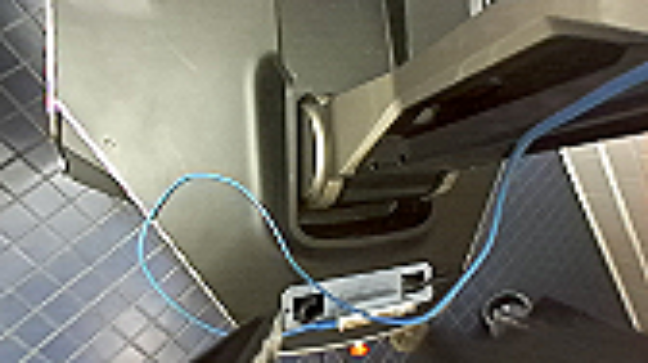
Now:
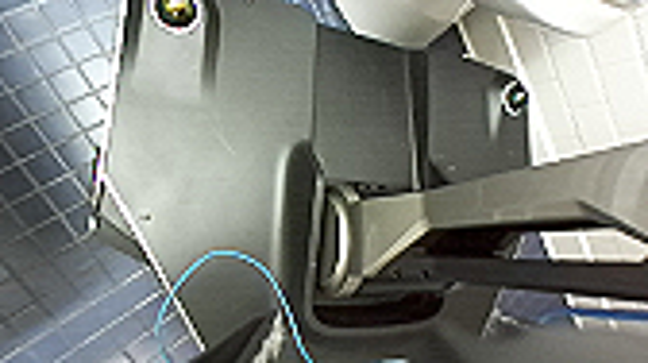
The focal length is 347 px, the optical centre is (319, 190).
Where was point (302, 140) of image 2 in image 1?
[269, 52]
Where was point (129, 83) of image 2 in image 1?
[66, 1]
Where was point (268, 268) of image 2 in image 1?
[245, 186]
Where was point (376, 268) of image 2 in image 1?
[353, 163]
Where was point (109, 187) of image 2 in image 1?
[66, 113]
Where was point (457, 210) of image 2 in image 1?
[427, 80]
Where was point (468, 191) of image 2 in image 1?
[437, 55]
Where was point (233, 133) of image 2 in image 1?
[192, 47]
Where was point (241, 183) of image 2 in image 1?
[208, 101]
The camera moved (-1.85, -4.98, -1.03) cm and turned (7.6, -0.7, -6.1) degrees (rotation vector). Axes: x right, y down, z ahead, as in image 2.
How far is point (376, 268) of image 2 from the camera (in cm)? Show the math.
Same point in image 1: (353, 163)
Lens distortion: small
With the camera's turn undone = (353, 163) rotated by (-7.6, 0.7, 6.1) degrees = (357, 213)
Disparity in y = 213 − 268 = -55 px
Pixels from centre = 213 − 190 = 23 px
Depth = (focal length × move down − pixels from centre × move ahead) ÷ disparity = (347 × (-4.98) − 23 × (-1.03)) ÷ (-55) = (-1728.06 − (-23.69)) ÷ (-55) = -1704.37 ÷ (-55) = 31.0 cm
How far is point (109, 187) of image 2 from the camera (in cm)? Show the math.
Same point in image 1: (66, 113)
Lens distortion: small
With the camera's turn undone = (66, 113) rotated by (-7.6, 0.7, 6.1) degrees = (85, 135)
Disparity in y = 135 − 187 = -52 px
Pixels from centre = 135 − 190 = -55 px
Depth = (focal length × move down − pixels from centre × move ahead) ÷ disparity = (347 × (-4.98) − (-55) × (-1.03)) ÷ (-52) = (-1728.06 − 56.65) ÷ (-52) = -1784.71 ÷ (-52) = 34.3 cm
